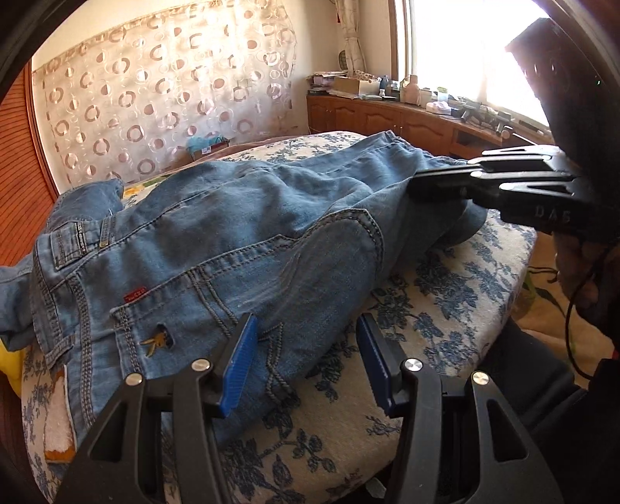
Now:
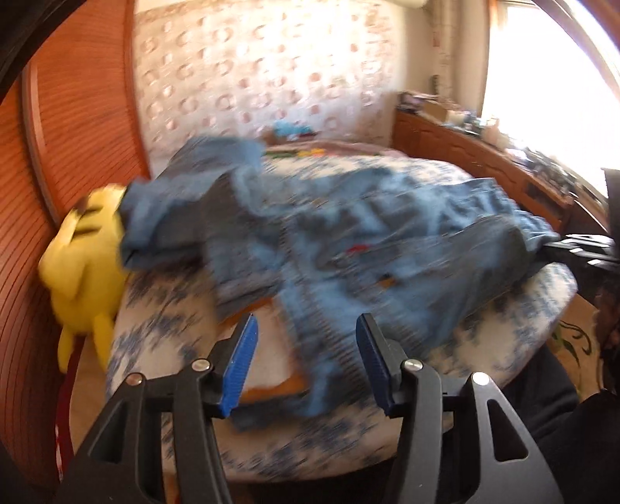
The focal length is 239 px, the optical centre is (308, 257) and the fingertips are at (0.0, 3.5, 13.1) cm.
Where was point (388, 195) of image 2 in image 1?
[189, 203]
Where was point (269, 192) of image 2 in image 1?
[66, 247]
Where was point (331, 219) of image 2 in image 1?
[113, 259]
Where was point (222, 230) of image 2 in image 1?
[39, 300]
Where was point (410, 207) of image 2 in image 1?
[211, 212]
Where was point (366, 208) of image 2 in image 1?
[156, 231]
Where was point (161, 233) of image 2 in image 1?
[19, 311]
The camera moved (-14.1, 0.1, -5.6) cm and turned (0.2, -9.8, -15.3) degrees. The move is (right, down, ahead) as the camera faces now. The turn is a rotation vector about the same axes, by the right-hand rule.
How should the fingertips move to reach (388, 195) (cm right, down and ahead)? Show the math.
Match in image 1: (189, 203)
Lens distortion: too large to triangulate
Depth by eye ~ 24.5 cm
Right of the camera ~ 8.8 cm
Down from the camera ~ -6.8 cm
Offset = (right, down, depth) - fingertips = (8.8, -6.8, 24.5) - (0.0, 3.5, 13.1) = (8.8, -10.3, 11.4) cm
Is that point where the fingertips would close? no
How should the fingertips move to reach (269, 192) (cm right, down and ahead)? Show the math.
Match in image 1: (66, 247)
Lens distortion: too large to triangulate
Depth by eye ~ 20.9 cm
Right of the camera ~ -3.5 cm
Down from the camera ~ -5.9 cm
Offset = (right, down, depth) - fingertips = (-3.5, -5.9, 20.9) - (0.0, 3.5, 13.1) = (-3.5, -9.4, 7.8) cm
Is that point where the fingertips would close? no
